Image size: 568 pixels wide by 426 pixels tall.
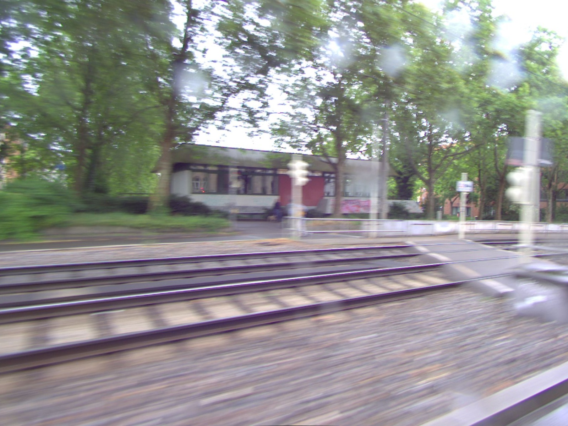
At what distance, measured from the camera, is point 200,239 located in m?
10.8

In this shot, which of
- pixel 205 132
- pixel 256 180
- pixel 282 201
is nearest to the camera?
pixel 205 132

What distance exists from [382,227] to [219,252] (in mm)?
9779

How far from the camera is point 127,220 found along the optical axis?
47.9ft

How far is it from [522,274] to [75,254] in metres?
8.37

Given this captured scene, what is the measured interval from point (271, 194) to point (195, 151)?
7.70 meters

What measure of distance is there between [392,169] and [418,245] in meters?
24.1

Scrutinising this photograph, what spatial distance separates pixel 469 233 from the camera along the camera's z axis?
58.0 ft

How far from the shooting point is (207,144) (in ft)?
77.9

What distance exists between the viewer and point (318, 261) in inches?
318

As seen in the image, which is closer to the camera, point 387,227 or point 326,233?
point 326,233

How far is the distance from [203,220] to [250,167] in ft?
41.1

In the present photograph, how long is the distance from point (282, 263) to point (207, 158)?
1706 cm

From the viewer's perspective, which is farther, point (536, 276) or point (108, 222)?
point (108, 222)

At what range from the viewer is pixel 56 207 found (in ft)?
43.5

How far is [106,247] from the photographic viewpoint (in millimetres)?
8807

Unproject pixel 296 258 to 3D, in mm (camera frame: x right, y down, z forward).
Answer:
(324, 1122, 8838)

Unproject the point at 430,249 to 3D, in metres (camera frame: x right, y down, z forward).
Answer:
(4.57, 1.10, 10.67)

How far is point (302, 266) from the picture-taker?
7.87m

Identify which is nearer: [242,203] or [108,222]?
[108,222]

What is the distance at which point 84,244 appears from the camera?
925 centimetres

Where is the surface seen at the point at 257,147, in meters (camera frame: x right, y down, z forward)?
(-2.11, -5.09, 28.26)

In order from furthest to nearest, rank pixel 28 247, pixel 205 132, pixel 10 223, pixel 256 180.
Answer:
pixel 256 180, pixel 205 132, pixel 10 223, pixel 28 247
